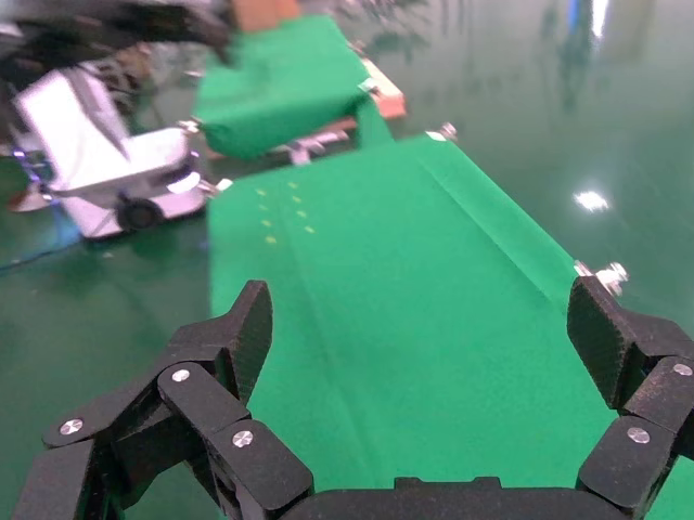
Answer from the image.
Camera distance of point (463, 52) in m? 2.62
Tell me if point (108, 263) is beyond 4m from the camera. Nope
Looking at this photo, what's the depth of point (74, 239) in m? 1.81
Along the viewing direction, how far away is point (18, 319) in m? 1.52
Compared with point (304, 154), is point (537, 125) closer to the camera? Nope
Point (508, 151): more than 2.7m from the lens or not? Nope
